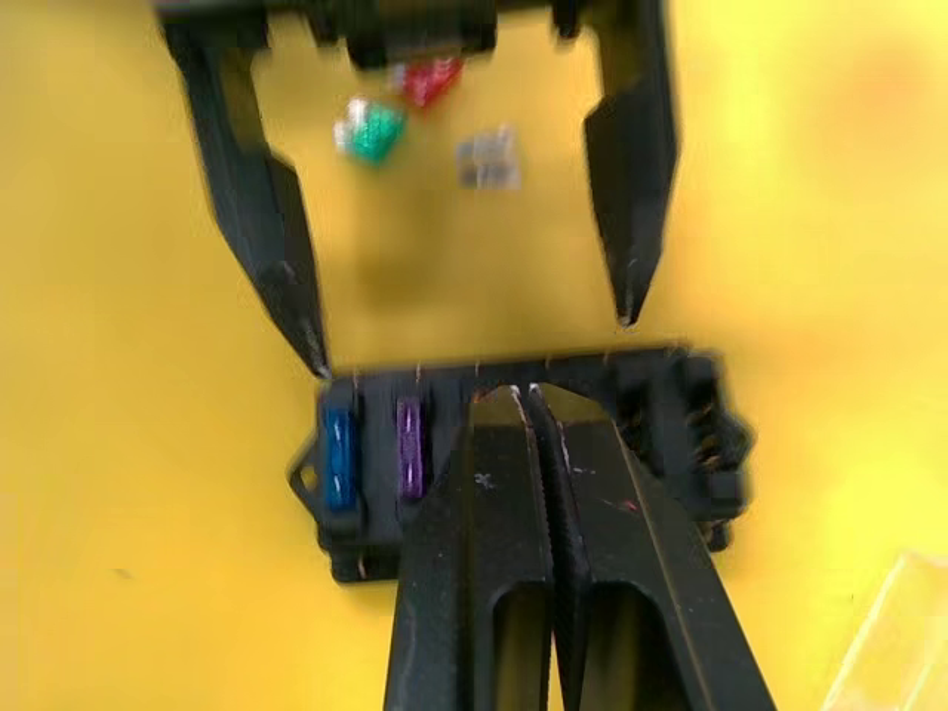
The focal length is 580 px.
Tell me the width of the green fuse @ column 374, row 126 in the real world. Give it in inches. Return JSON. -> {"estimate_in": 0.7}
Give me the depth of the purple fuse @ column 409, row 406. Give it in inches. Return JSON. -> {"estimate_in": 5.1}
